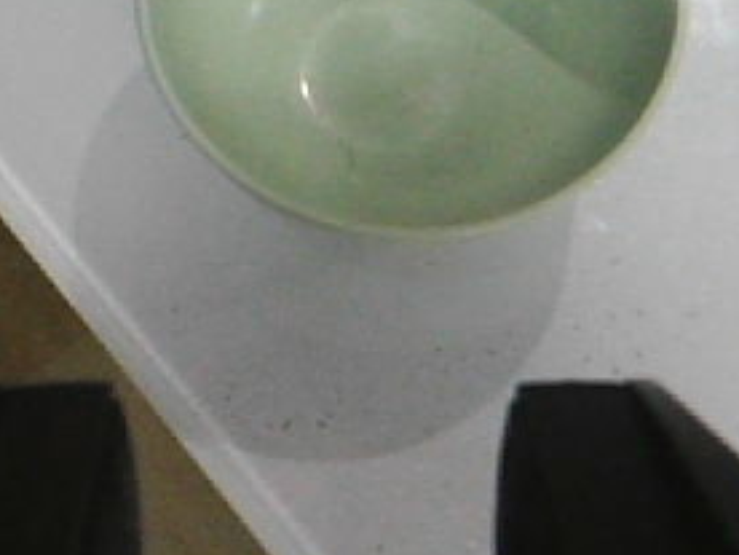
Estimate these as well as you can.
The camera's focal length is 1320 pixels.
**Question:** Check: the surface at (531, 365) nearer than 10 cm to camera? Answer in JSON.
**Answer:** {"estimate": false}

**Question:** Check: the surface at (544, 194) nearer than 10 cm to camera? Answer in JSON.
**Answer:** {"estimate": false}

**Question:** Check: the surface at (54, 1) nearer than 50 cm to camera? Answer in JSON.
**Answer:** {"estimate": true}

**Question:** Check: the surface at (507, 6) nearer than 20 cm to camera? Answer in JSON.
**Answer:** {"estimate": false}

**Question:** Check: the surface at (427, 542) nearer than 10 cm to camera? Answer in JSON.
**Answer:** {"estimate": false}

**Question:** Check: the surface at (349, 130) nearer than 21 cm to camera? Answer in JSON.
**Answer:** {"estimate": false}

